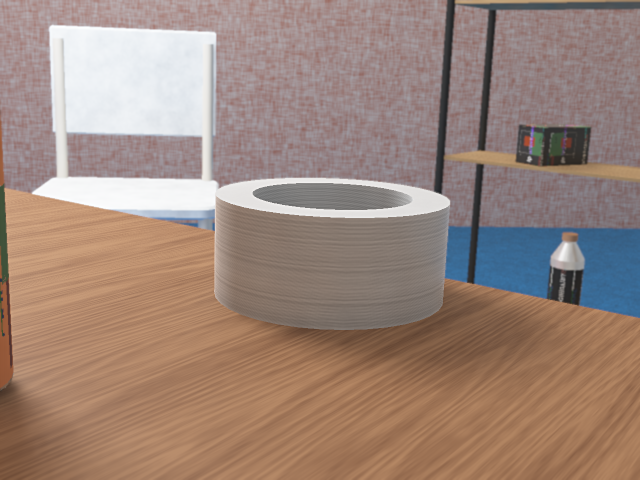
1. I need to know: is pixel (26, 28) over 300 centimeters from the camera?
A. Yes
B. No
A
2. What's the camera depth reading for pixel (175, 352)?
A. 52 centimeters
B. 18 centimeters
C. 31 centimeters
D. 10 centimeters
C
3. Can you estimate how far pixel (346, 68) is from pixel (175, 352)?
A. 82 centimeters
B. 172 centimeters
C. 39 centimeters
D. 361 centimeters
D
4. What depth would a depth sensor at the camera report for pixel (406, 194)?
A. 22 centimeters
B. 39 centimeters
B
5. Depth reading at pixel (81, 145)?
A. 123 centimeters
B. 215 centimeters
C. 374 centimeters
C
